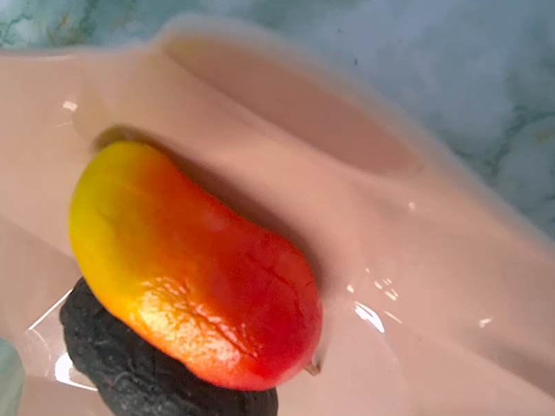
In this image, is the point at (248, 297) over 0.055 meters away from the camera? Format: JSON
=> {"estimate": true}
